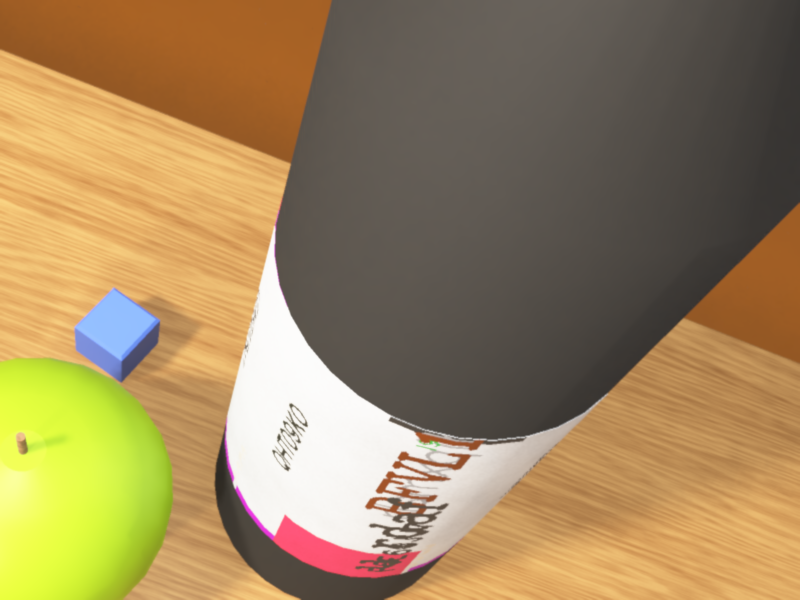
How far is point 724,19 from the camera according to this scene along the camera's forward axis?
0.137 m

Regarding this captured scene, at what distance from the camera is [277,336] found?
0.237m

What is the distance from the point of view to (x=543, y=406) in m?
0.209

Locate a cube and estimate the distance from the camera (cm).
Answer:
[117, 334], 35.8 cm

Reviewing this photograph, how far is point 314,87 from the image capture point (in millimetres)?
187

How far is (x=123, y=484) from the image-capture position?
0.944ft

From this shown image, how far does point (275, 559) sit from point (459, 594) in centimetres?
7.3

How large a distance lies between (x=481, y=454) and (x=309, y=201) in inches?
2.77

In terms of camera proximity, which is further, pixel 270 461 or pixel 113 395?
pixel 113 395

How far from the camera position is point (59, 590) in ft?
0.917

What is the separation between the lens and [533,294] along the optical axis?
0.553 ft

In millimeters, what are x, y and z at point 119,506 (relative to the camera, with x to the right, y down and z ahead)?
(-76, 56, 286)

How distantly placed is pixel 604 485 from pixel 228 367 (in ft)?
0.484

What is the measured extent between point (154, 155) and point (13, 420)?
166mm

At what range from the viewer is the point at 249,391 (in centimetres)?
27.5

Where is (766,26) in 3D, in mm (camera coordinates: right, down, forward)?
(49, -36, 139)

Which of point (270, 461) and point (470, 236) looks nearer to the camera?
point (470, 236)

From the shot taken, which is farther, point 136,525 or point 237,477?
point 237,477
